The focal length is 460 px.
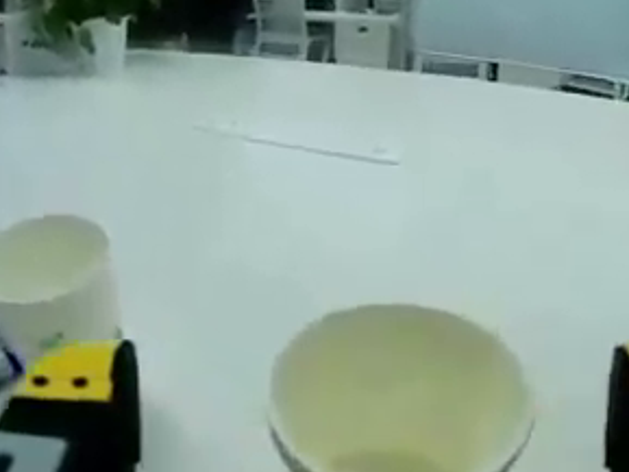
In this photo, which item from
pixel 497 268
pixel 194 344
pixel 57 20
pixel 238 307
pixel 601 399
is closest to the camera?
pixel 601 399

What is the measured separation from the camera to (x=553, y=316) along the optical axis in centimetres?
26.5

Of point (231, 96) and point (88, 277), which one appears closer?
point (88, 277)

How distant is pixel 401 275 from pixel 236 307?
11.6 centimetres

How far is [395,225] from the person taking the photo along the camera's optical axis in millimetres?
384

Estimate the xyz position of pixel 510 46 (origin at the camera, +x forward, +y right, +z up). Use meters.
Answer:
(1.083, 0.531, 0.502)

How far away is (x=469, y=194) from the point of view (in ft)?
1.42

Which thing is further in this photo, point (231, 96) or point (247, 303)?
point (231, 96)

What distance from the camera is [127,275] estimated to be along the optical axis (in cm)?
30.8

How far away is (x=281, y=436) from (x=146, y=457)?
116 mm

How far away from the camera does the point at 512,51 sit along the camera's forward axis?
108.5 centimetres

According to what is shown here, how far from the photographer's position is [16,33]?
0.98 m

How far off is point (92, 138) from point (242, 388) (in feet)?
1.57

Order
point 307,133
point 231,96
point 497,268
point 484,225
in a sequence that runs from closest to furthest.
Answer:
point 497,268 < point 484,225 < point 307,133 < point 231,96

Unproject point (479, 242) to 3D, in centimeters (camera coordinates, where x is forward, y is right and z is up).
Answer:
(35.4, 13.2, -0.8)

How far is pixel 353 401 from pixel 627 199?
1.406 feet

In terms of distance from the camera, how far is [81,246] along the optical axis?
20.2 cm

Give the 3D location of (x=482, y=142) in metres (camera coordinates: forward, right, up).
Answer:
(0.579, 0.225, 0.122)

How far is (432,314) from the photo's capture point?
0.453 ft

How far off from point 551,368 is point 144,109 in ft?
2.24

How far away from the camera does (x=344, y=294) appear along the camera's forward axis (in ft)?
0.98

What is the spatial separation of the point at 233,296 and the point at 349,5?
575.3 cm

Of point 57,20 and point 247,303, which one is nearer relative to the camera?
point 247,303
